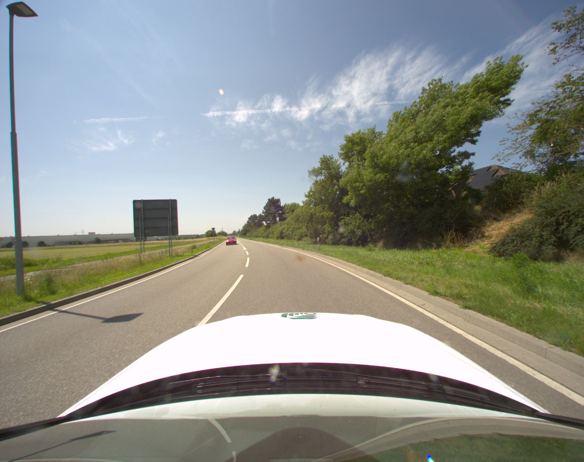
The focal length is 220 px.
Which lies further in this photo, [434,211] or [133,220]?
[133,220]

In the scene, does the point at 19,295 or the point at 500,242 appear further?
the point at 500,242

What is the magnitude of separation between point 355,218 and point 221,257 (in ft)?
41.4

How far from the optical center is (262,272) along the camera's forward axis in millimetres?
8567

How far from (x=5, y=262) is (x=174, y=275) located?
1430 cm

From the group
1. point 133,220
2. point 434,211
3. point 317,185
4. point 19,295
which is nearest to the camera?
point 19,295

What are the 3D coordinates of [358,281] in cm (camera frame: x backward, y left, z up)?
(-662, -188, -155)

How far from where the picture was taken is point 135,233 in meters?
17.6

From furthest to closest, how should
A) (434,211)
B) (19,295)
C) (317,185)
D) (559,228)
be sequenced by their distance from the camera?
(317,185) > (434,211) > (559,228) > (19,295)

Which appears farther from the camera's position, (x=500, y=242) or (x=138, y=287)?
(x=500, y=242)

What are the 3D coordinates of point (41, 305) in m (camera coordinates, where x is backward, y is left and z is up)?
(-5.37, 6.26, -1.83)

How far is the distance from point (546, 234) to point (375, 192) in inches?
359

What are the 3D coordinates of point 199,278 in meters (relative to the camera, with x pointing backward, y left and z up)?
(-8.24, 3.66, -1.82)

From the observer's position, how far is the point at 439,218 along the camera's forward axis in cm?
1230

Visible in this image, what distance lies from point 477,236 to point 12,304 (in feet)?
57.2

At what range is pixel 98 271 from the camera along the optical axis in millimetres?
10234

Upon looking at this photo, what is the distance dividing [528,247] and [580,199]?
254 centimetres

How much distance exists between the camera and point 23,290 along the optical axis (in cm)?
651

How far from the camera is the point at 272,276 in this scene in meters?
7.64

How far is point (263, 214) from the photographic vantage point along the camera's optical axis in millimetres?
69361

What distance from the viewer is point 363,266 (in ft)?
27.2

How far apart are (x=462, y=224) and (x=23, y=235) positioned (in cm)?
1783

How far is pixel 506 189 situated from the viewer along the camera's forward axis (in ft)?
38.0
